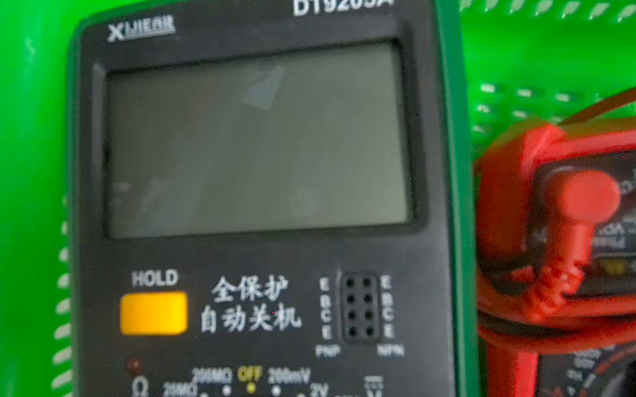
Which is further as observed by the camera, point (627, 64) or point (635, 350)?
point (627, 64)

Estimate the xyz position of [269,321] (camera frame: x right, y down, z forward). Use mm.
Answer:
(-9, 21, 79)

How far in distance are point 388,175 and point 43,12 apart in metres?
0.088

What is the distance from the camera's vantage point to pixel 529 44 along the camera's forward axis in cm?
15.4

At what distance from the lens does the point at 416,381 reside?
7.7cm

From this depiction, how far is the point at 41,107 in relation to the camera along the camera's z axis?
4.05 inches

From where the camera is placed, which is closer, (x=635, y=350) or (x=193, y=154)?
(x=193, y=154)

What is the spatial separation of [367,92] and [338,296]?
36mm

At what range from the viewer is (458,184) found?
82mm

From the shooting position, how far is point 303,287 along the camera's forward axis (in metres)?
0.080

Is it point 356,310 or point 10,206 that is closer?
point 356,310

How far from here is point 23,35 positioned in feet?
0.323

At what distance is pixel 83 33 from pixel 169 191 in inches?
1.53

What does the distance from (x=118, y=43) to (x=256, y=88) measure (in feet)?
0.105

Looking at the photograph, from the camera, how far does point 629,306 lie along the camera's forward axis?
0.102 metres

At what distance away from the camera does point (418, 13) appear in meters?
0.085

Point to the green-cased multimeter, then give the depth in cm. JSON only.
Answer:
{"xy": [256, 206], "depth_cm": 8.4}

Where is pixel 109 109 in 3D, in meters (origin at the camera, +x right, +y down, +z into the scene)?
(-0.045, -0.018, 0.090)
